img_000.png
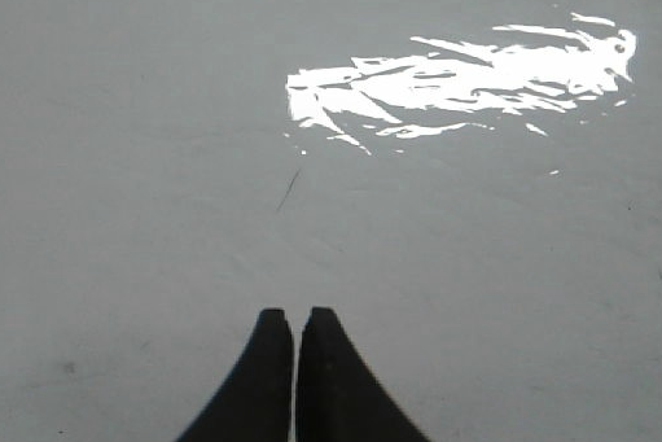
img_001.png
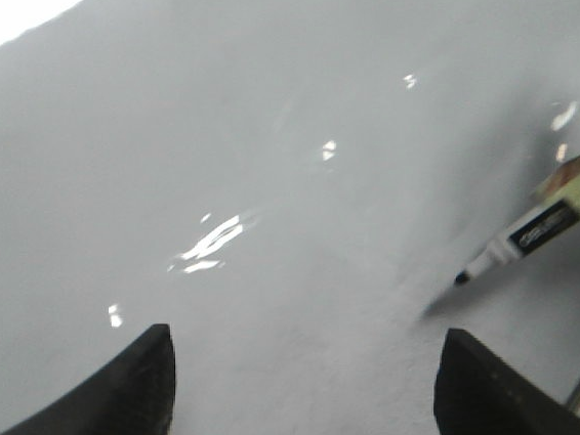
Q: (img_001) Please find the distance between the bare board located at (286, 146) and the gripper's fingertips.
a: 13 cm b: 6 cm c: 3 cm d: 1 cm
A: a
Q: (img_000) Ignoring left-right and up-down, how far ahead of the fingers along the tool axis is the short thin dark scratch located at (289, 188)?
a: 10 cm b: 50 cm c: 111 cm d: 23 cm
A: a
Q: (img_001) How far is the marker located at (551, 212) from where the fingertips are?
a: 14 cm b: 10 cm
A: a
